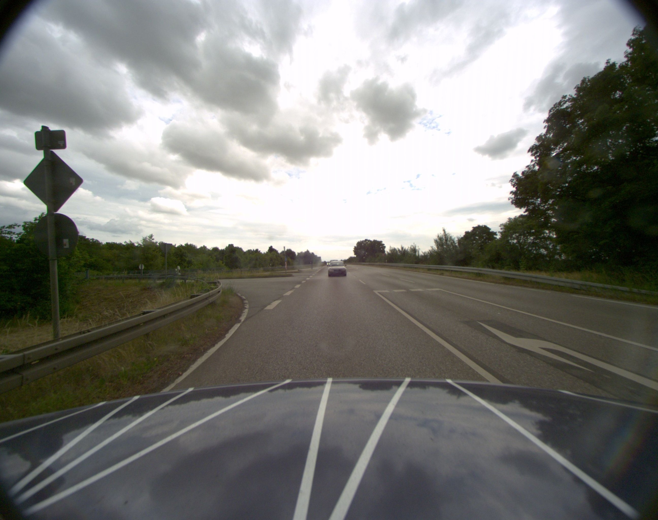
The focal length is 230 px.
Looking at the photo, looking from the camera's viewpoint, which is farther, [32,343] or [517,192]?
[517,192]

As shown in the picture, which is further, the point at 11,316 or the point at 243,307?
the point at 11,316

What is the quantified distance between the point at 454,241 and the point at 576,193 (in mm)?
11180

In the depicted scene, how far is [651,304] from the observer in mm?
6551

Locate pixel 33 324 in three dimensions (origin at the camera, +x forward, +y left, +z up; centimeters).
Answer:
(1027, 1317, -274)

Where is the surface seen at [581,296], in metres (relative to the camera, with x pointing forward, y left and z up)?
(8.32, -9.03, -1.24)

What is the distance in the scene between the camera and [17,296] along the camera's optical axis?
1139 centimetres

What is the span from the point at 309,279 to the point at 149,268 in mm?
30730

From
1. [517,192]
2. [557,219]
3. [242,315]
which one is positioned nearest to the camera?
[242,315]

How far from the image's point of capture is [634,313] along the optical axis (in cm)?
610

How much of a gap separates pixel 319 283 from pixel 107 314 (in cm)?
1154

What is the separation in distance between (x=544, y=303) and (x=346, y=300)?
22.1 ft

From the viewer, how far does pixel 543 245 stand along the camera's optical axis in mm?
35931

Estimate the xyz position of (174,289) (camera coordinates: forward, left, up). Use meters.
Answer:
(13.53, 9.13, -1.57)

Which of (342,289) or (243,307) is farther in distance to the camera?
(342,289)

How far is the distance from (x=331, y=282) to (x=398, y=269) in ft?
55.3

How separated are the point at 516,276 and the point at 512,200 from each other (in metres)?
4.70

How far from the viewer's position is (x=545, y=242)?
116ft

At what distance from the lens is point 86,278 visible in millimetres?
15360

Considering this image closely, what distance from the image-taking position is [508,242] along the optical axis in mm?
40367

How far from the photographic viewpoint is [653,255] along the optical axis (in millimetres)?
10172

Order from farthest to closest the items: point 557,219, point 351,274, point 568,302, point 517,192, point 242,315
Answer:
1. point 351,274
2. point 517,192
3. point 557,219
4. point 568,302
5. point 242,315

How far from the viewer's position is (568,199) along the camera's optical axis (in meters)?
10.8
